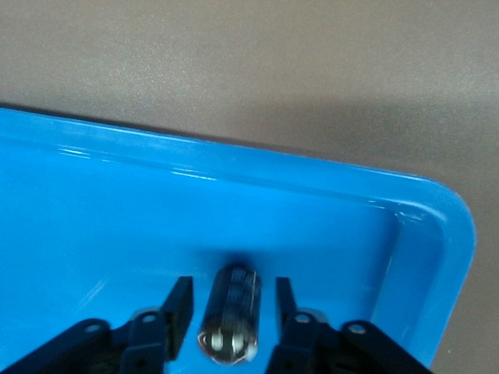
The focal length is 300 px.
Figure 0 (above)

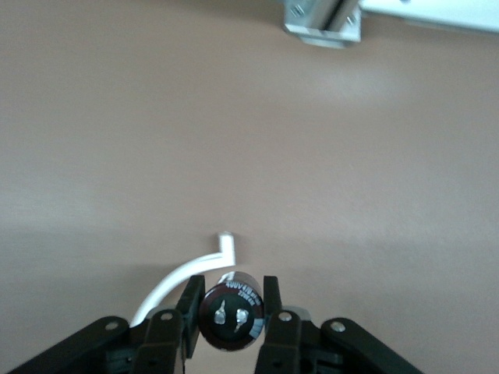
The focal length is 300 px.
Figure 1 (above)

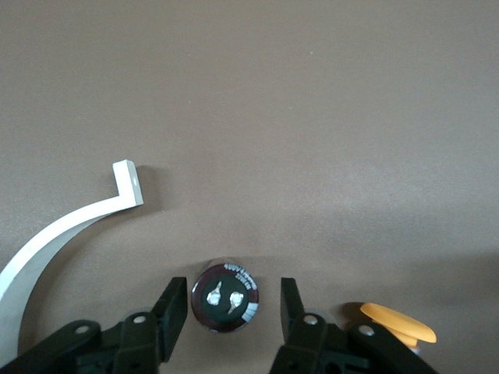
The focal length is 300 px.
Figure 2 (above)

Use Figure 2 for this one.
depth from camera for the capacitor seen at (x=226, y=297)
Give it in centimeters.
Somewhere near 13.3 cm.
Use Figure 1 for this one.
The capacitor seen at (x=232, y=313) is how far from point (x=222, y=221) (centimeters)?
Close to 15.0 cm.
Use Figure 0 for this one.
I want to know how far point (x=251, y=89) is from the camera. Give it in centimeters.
16.1 cm from the camera.
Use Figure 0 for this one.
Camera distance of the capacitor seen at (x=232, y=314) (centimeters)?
Depth: 14.7 cm.
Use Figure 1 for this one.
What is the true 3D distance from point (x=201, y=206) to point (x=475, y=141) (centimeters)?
That's roughly 29.6 cm.
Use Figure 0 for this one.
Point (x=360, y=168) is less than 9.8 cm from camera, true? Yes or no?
no
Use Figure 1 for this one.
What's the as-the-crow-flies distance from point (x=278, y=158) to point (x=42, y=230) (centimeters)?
Roughly 21.8 cm in a straight line.
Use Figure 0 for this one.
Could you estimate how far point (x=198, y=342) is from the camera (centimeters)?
Depth: 14.7 cm.
